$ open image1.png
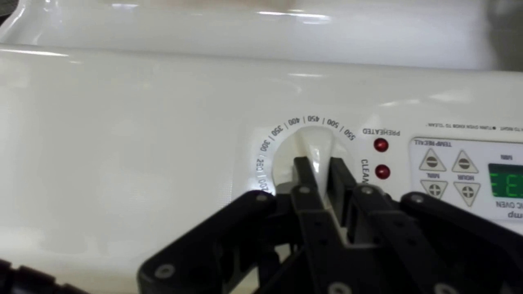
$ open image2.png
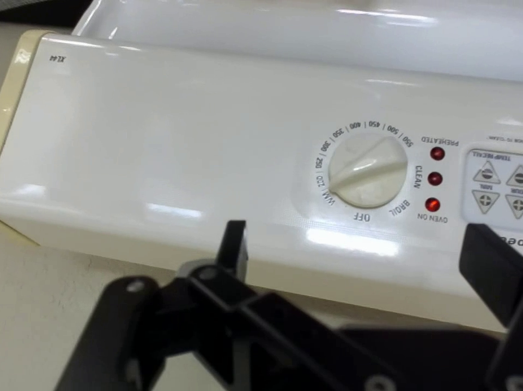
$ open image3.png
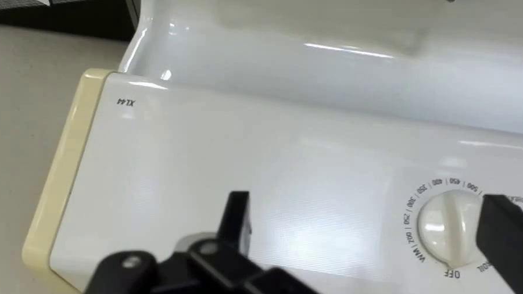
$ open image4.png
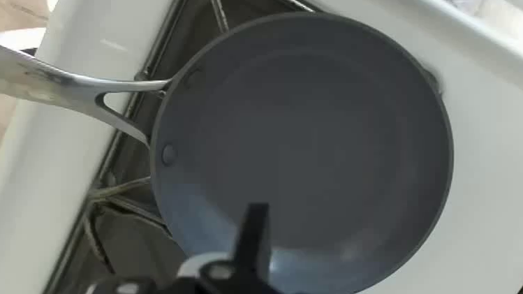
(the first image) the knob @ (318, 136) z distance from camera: 0.182 m
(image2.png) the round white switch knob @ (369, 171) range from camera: 0.252 m
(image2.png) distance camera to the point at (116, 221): 0.290 m
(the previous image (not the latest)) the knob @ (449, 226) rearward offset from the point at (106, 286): 0.185 m
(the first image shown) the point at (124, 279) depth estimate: 0.176 m
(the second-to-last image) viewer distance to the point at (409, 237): 0.292 m
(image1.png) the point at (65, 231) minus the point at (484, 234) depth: 0.083 m
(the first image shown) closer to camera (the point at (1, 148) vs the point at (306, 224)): the point at (306, 224)
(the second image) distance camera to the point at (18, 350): 0.478 m
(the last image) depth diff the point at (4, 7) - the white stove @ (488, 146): 0.796 m
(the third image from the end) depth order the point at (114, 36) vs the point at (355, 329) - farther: the point at (114, 36)
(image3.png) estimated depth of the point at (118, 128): 0.327 m
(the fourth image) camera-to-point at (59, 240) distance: 0.421 m
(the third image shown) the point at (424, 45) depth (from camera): 0.417 m
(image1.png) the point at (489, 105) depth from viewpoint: 0.201 m
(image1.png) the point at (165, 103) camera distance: 0.202 m
